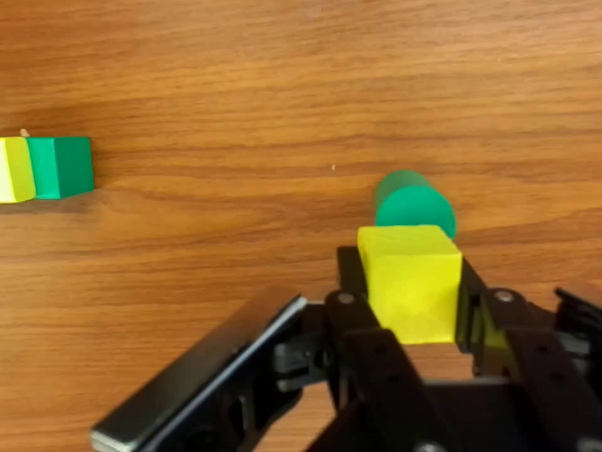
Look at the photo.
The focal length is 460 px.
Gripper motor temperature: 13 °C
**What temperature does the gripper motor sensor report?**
The gripper motor temperature is 13 °C.

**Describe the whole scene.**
A black gripper holds a yellow block above a brown wood-grain surface, close to a green cylinder. Off to the left, a green block and another yellow block sit side by side.

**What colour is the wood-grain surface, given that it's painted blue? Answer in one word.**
Brown

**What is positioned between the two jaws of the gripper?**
A yellow block

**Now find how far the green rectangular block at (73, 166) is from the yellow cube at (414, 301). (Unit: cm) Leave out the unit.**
18.5

